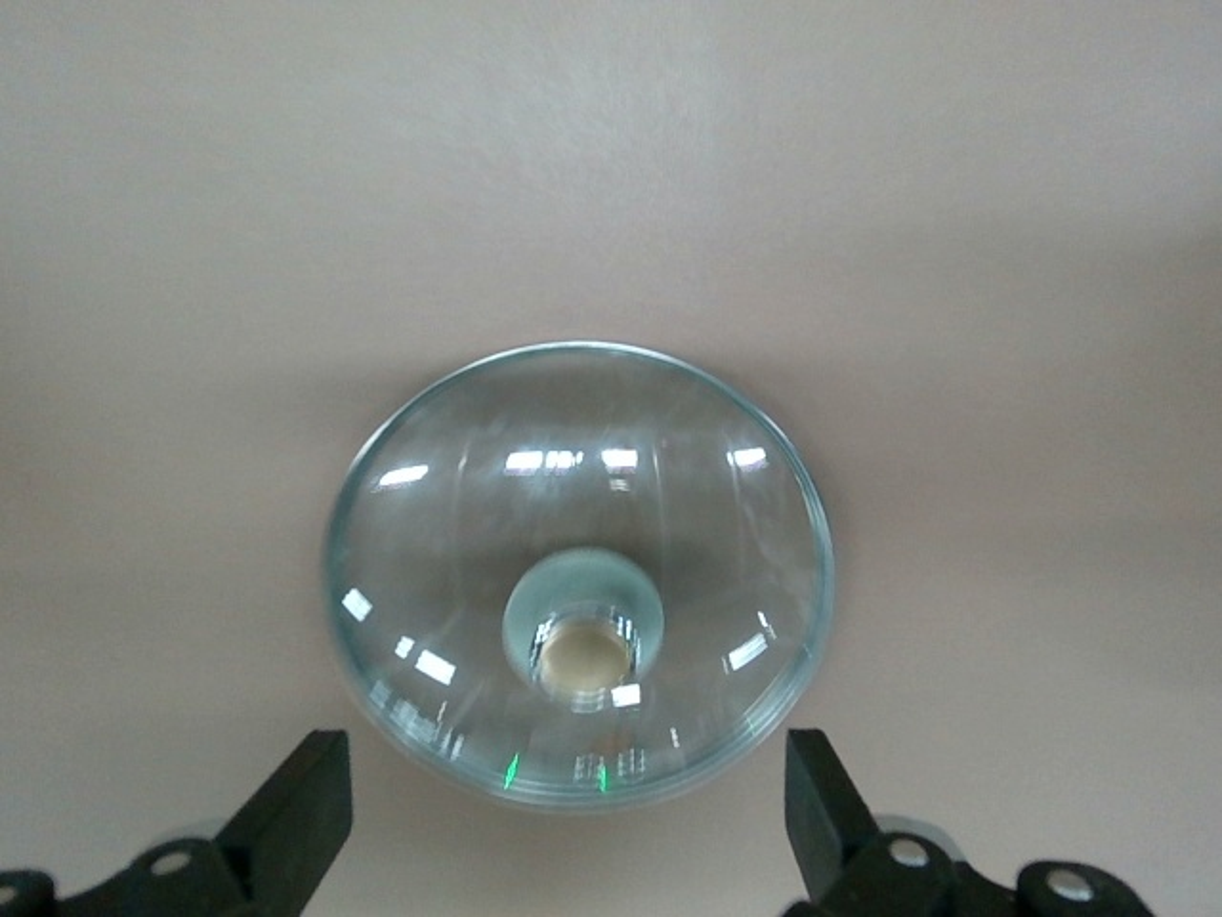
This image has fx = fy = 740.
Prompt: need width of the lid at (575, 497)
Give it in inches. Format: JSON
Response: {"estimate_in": 9.0}

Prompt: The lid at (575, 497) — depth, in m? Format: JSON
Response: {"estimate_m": 0.319}

